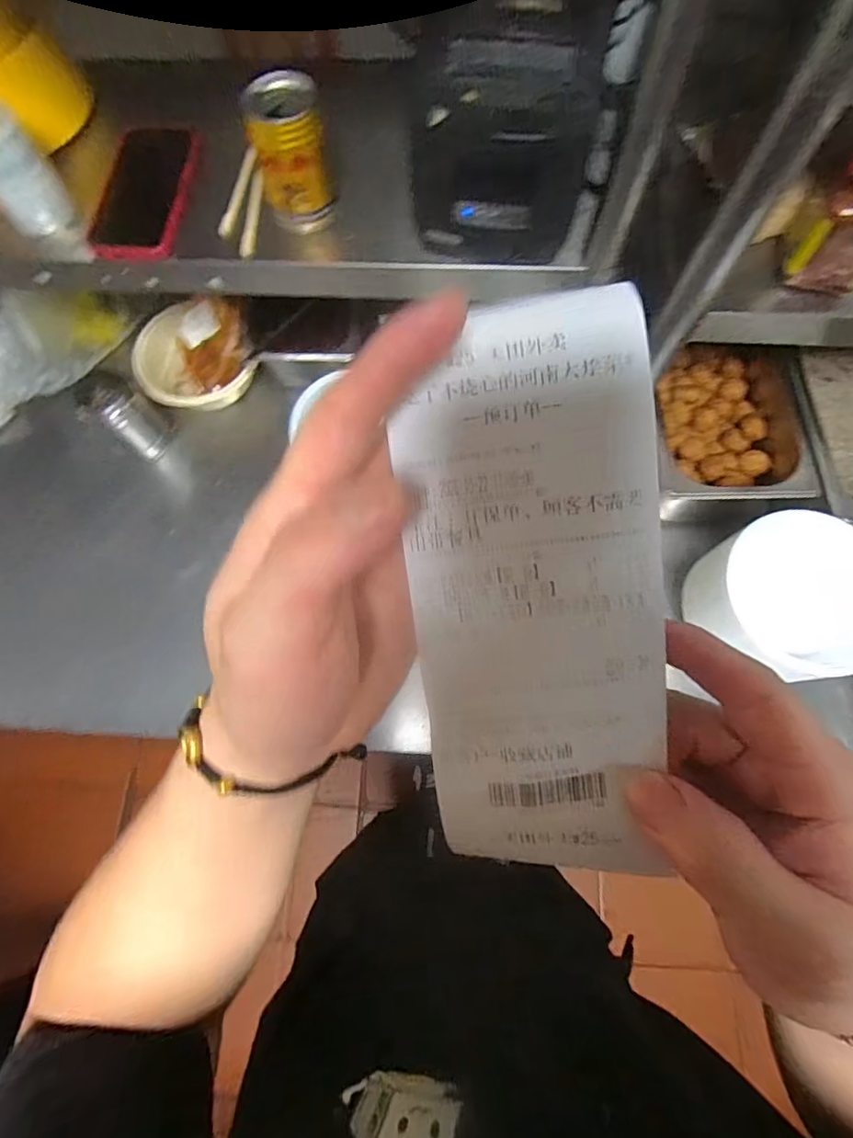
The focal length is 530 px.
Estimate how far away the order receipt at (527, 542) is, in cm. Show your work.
Edges: (515, 301), (542, 863)
Physical size ~ 17.6 cm
Apparent size = sqrt((542 - 515)**2 + (863 - 301)**2) = 563 px
Depth = focal length * physical size / apparent size = 530 * 17.6 / 563 = 16.6 cm
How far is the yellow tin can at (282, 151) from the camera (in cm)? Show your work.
Edges: (275, 70), (303, 233)
Physical size ~ 15.0 cm
Apparent size = sqrt((303 - 275)**2 + (233 - 70)**2) = 165 px
Depth = focal length * physical size / apparent size = 530 * 15.0 / 165 = 48.2 cm
